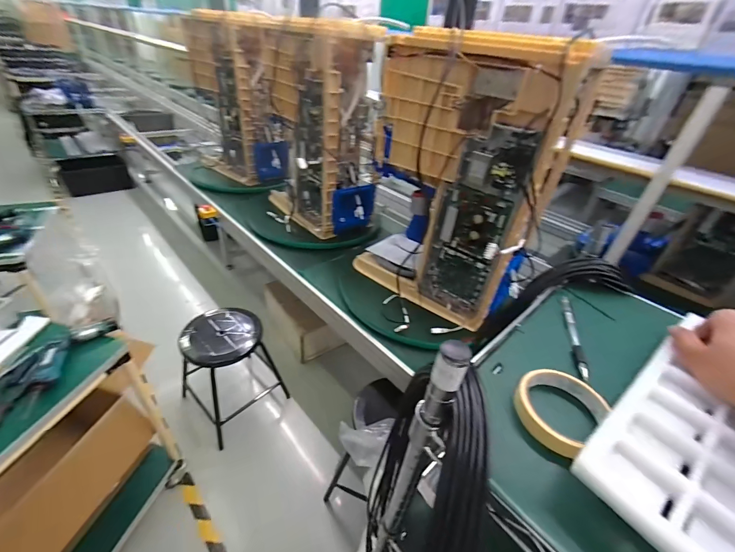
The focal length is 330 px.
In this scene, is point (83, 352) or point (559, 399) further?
point (83, 352)

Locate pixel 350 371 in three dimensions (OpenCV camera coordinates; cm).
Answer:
(-8.4, 47.3, 161.6)

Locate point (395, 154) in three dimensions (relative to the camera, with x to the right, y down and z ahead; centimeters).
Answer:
(8.7, -38.4, 103.4)

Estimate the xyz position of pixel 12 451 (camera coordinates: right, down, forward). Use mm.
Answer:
(-698, 345, 642)

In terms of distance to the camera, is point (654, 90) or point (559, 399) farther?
point (654, 90)

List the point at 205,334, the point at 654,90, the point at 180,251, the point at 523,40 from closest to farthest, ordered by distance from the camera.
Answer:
the point at 523,40, the point at 205,334, the point at 654,90, the point at 180,251

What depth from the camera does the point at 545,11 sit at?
99.8 cm

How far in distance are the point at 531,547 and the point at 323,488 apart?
48.16 inches

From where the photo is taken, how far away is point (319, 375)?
65.98 inches

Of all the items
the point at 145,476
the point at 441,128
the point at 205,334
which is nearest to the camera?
the point at 441,128

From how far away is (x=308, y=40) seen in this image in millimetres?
1201

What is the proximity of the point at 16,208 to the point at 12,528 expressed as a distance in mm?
1106

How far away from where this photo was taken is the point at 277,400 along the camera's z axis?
1.512m

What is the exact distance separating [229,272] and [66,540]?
1.559m

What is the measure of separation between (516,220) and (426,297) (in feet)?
1.387

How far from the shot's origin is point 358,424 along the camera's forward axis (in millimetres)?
1063

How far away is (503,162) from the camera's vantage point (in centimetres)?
84.2

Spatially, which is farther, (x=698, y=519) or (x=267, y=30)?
(x=267, y=30)

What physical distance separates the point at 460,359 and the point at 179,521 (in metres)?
1.285

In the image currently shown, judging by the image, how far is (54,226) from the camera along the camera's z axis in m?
1.347

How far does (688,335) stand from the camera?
0.371 metres

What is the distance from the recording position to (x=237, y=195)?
5.900ft

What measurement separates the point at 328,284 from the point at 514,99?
872 millimetres
